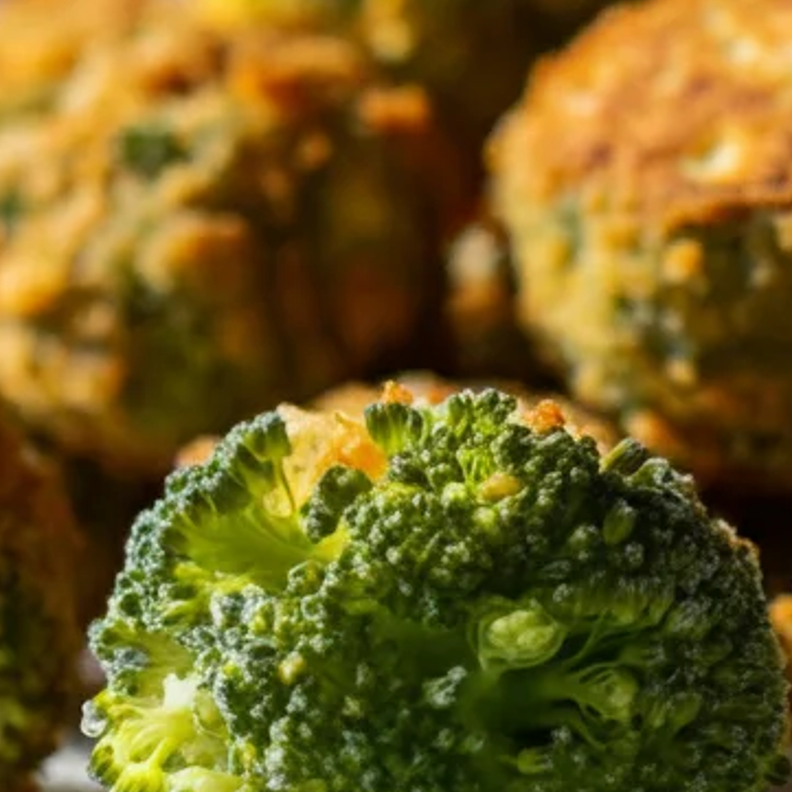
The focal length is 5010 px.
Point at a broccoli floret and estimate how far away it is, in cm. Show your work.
Position in the image: (437, 694)
Opposite edges: (108, 672), (782, 714)
Span in the image = √((782 − 108)² + (714 − 672)²) = 675 px
Actual span ≈ 4.2 cm
Depth = focal length × actual span / span in the image = 5010 × 4.2 / 675 = 31.2 cm
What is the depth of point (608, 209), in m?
0.357
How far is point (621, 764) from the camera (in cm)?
31.1
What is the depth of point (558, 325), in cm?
36.2
